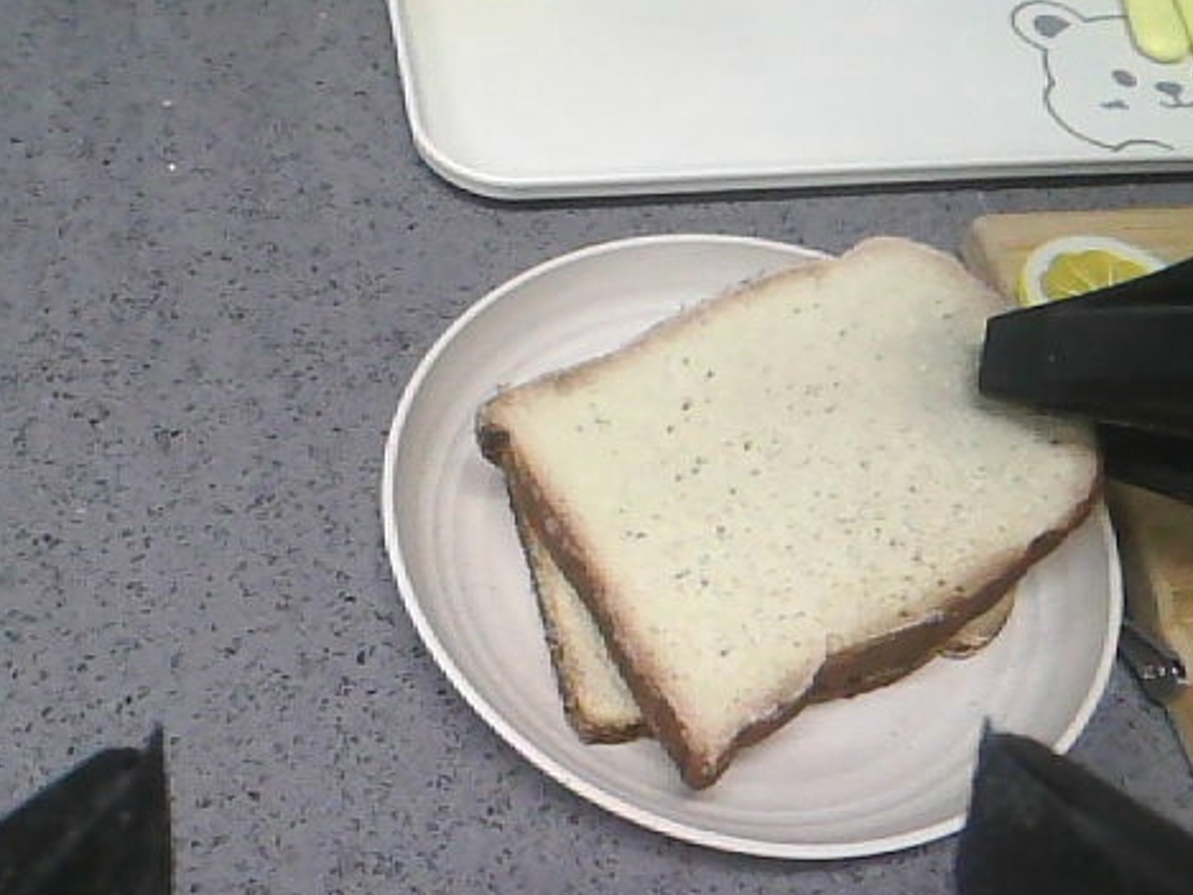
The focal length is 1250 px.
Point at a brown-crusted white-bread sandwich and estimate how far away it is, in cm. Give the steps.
Location: (781, 498)
Endpoints: (708, 305), (913, 666)
Size in pixels = √((913 - 708)² + (666 - 305)²) = 415 px
True size ≈ 10.7 cm
Depth = focal length · true size / size in pixels = 1250 · 10.7 / 415 = 32.2 cm
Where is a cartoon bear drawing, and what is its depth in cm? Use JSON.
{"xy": [1122, 100], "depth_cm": 48.7}
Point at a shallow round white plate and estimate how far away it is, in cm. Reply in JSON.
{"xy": [867, 776], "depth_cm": 31.5}
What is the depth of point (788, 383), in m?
0.319
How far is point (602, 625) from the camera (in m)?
0.298
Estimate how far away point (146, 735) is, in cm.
30.4
